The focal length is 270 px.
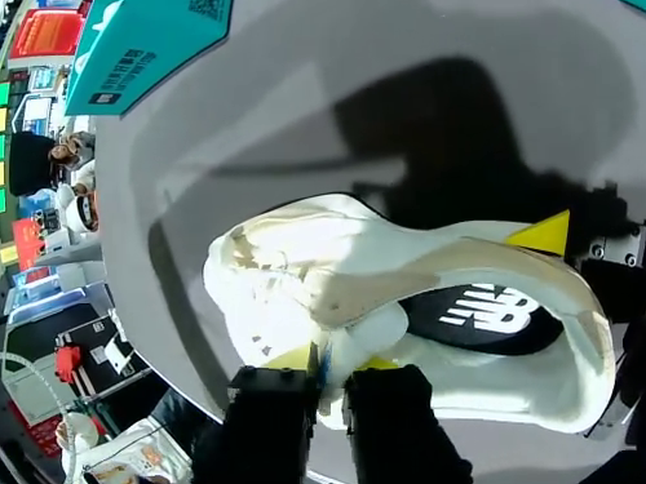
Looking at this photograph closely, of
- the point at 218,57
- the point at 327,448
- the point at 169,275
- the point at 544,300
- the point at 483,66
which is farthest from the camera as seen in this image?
the point at 169,275

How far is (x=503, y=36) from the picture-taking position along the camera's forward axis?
0.115 m

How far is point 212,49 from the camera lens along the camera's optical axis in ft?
0.806

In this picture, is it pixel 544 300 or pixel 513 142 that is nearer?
pixel 544 300

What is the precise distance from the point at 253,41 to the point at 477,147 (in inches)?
9.11

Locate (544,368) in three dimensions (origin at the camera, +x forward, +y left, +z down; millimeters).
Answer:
(97, -115, 68)

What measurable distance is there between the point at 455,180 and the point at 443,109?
4.9 cm

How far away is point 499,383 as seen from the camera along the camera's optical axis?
102 mm

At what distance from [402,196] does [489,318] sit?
0.324 ft

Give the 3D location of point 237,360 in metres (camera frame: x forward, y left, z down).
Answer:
(0.330, 0.117, 0.158)

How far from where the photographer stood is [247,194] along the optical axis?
0.831 feet

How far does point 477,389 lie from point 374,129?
0.575 ft

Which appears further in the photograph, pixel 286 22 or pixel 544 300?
pixel 286 22

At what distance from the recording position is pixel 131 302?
54.1 cm

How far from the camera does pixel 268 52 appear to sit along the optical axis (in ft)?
0.689

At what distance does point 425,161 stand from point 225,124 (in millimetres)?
202

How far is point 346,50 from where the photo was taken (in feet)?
0.574

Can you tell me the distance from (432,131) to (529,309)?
0.127 meters

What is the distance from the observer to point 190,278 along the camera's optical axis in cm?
34.2

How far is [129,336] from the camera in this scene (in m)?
0.653

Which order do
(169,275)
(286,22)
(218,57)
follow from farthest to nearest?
(169,275)
(218,57)
(286,22)

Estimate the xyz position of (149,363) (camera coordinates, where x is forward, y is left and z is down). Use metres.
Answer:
(0.605, 0.499, 0.339)
